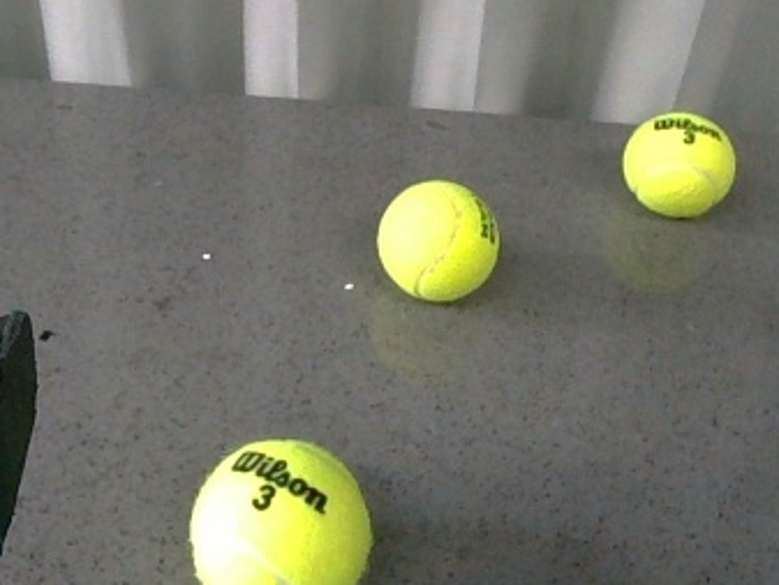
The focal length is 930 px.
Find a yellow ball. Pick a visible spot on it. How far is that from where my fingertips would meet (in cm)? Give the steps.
Where the fingertips would meet: pixel (401, 353), depth ≈ 10.2 cm
Yellow ball: pixel (283, 528), depth ≈ 32.0 cm
Forward = object depth - fingertip depth = 32.0 - 10.2 = 21.8 cm
Right of the fingertips ≈ -2.2 cm
Down from the fingertips ≈ 10.7 cm
Total distance = sqrt(forward^2 + right^2 + down^2) = sqrt(21.8^2 + (-2.2)^2 + 10.7^2) = 24.4 cm
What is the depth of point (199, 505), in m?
0.34
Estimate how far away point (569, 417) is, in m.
0.45
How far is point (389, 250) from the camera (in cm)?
50.4
